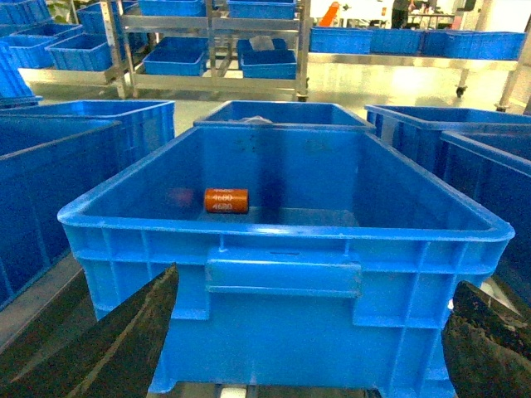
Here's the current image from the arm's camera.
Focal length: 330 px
- width of the orange cap at column 220, row 201 in meters?
- ~0.043 metres
- Need to know how long the orange cap at column 220, row 201 is before moving on. In meters, please.
- ~0.080 metres
